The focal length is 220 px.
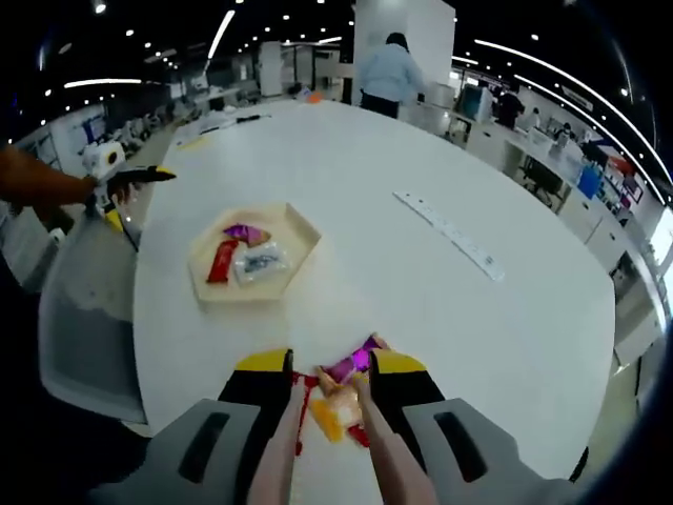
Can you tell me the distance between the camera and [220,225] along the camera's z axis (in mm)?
363

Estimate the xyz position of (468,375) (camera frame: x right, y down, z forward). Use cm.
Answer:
(17.4, 15.5, 21.7)

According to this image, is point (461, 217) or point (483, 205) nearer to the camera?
point (461, 217)

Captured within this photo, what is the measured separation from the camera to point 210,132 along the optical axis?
3.063 ft

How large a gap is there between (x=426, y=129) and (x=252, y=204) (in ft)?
9.538

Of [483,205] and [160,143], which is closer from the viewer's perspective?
[483,205]

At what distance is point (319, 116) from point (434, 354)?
1.191 m

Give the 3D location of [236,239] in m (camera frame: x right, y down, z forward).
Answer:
(-0.167, -0.026, 0.357)

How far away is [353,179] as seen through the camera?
52.7 centimetres

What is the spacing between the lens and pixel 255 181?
20.43 inches

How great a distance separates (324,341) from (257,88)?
270.04 inches

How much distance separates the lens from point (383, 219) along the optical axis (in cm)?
42.0

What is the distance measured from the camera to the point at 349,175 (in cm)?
54.2

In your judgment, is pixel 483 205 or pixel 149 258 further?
pixel 483 205

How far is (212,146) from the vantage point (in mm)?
747

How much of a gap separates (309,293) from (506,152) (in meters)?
2.410

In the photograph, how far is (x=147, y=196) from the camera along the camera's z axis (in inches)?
90.47

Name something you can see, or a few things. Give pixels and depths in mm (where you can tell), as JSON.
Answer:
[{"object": "loose snack packets", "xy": [343, 396], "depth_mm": 198}, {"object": "pale beige hexagonal tray", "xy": [296, 254], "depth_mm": 345}, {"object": "clear silvery packet", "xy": [262, 262]}, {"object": "plain white round table", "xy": [421, 306], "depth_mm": 291}]
